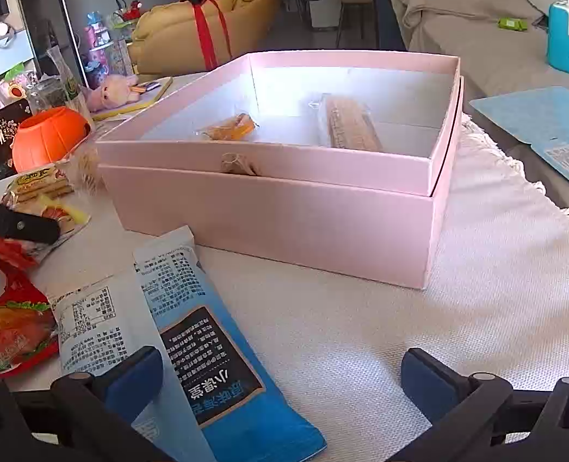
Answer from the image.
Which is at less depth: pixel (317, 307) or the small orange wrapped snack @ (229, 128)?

pixel (317, 307)

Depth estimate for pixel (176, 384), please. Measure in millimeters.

140 millimeters

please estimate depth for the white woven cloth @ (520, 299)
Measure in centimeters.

16.3 centimeters

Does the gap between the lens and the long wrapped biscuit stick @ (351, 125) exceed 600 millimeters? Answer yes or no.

no

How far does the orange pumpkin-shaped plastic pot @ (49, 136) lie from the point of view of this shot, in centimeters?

56.3 centimeters

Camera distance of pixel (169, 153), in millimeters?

202 millimeters

